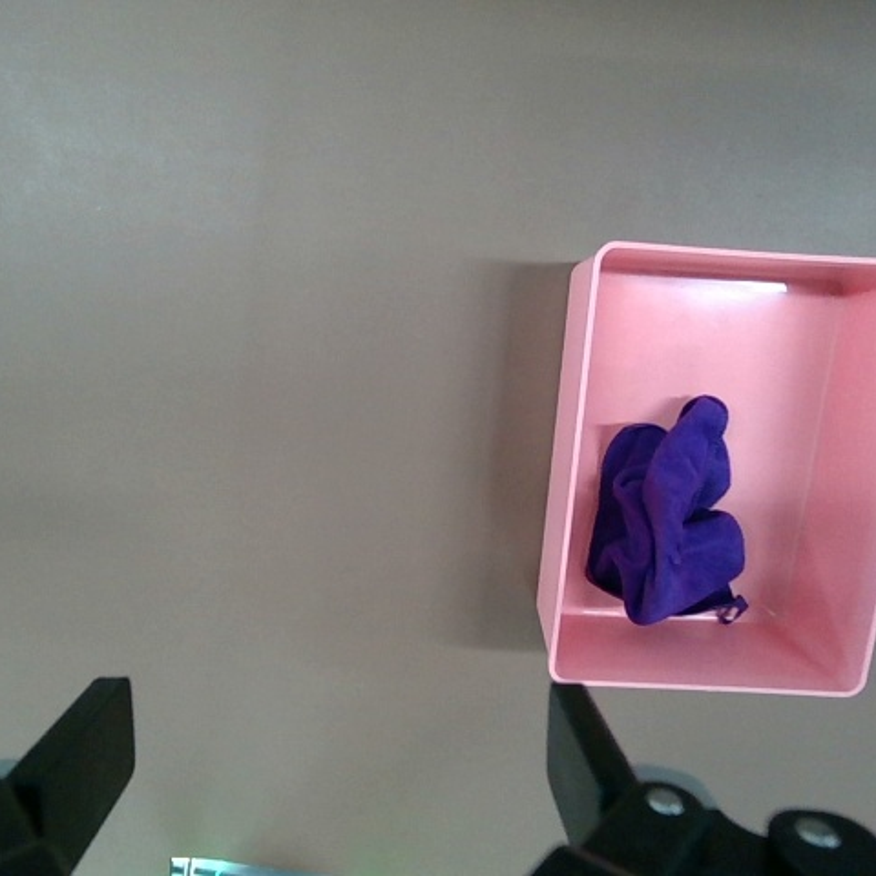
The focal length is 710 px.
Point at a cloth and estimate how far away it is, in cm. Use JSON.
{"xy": [665, 552], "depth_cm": 52.8}
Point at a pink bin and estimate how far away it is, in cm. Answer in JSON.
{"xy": [814, 345], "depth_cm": 57.3}
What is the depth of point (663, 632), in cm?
59.8
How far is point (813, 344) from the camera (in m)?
0.57
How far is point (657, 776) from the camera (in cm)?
65.3
